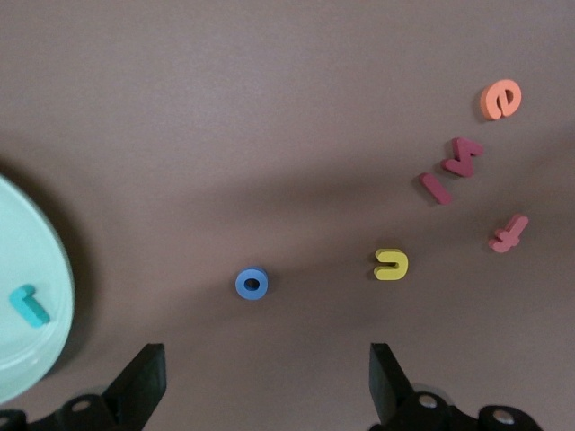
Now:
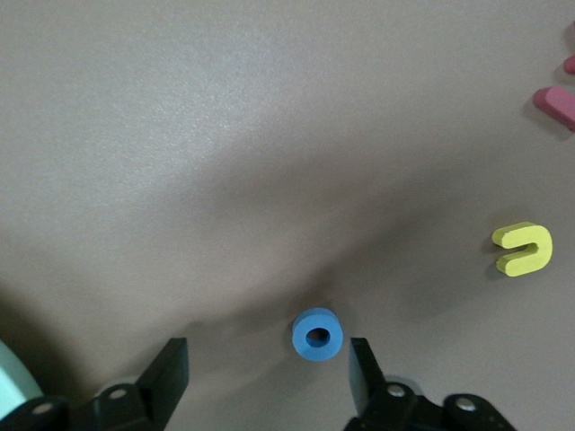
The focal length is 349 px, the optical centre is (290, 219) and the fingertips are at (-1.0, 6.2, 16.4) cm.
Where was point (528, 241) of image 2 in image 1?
[393, 261]
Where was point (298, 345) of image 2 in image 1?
[238, 286]
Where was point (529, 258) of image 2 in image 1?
[392, 271]
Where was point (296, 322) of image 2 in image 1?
[240, 271]
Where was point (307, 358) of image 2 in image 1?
[242, 296]
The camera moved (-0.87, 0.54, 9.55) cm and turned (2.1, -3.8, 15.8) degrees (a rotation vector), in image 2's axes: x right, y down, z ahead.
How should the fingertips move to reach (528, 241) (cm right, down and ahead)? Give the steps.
In image 1: (393, 261)
Lens distortion: small
Corrected for the turn = (393, 261) rotated by (-2.1, 3.8, -15.8) degrees = (428, 241)
Parallax in x = 428 − 528 = -100 px
Pixels from centre = 428 − 290 = 138 px
Depth = (focal length × move right − pixels from centre × move ahead) ÷ parallax = (349 × (-0.87) − 138 × 9.55) ÷ (-100) = (-303.63 − 1317.9) ÷ (-100) = -1621.53 ÷ (-100) = 16.2 cm
Right of the camera ≈ 11.2 cm
Down from the camera ≈ 1.1 cm
From the fingertips = (right, down, depth) − fingertips = (11.2, 1.1, 16.2) − (-1.0, 6.2, 16.4) = (12.2, -5.1, -0.2) cm
Between the fingers? no
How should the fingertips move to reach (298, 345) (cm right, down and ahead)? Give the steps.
In image 1: (238, 286)
Lens distortion: small
Corrected for the turn = (238, 286) rotated by (-2.1, 3.8, -15.8) degrees = (283, 307)
Parallax in y = 307 − 345 = -38 px
Pixels from centre = 307 − 219 = 88 px
Depth = (focal length × move down − pixels from centre × move ahead) ÷ parallax = (349 × 0.54 − 88 × 9.55) ÷ (-38) = (188.46 − 840.4) ÷ (-38) = -651.94 ÷ (-38) = 17.2 cm
Right of the camera = (x − centre x) × depth ÷ focal length = (298 − 290) × 17.2 ÷ 349 = 0.4 cm
Down from the camera = (y − centre y) × depth ÷ focal length = (345 − 219) × 17.2 ÷ 349 = 6.2 cm
From the fingertips = (right, down, depth) − fingertips = (0.4, 6.2, 17.2) − (-1.0, 6.2, 16.4) = (1.4, 0.0, 0.8) cm
Between the fingers? maybe
